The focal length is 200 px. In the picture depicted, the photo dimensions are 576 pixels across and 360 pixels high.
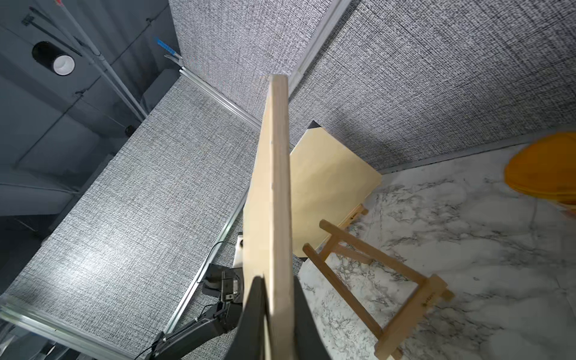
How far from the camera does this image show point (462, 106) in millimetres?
451

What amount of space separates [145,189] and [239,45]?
26.21 inches

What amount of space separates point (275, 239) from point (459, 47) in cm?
50.5

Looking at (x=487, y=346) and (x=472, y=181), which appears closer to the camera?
(x=487, y=346)

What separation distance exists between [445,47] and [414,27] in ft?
0.23

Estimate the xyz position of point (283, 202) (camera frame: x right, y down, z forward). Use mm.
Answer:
(1, 9, 74)

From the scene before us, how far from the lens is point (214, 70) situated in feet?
2.91

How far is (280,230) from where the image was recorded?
72 millimetres

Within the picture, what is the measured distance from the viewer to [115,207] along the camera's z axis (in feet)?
2.67

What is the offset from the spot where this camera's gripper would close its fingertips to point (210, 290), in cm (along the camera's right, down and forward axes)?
(-18.0, 22.3, 41.6)

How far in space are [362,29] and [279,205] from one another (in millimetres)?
503

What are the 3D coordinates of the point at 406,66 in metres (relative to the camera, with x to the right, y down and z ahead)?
(0.282, -0.226, 0.449)

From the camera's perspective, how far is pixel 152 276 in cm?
82.1

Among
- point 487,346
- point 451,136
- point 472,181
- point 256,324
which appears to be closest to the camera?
point 256,324

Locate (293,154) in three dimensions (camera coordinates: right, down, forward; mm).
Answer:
(45, -65, 697)

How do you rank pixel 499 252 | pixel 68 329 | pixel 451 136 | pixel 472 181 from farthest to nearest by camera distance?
pixel 68 329 → pixel 451 136 → pixel 472 181 → pixel 499 252

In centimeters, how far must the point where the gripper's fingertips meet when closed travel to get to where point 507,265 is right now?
48.0

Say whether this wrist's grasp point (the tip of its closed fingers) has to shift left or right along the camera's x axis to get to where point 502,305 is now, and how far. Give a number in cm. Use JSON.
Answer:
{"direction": "right", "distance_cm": 36.4}

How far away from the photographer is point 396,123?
592 mm

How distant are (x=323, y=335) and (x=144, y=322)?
69.4 cm

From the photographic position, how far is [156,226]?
85.4 centimetres

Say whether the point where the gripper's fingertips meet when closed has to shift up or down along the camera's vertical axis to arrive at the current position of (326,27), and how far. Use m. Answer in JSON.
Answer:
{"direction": "up", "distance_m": 0.367}

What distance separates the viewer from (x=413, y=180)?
0.64m

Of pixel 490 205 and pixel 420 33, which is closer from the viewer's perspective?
pixel 420 33

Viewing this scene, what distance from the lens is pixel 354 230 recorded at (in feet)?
2.51

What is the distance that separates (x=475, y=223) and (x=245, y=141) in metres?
0.89

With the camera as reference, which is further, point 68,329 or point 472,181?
point 68,329
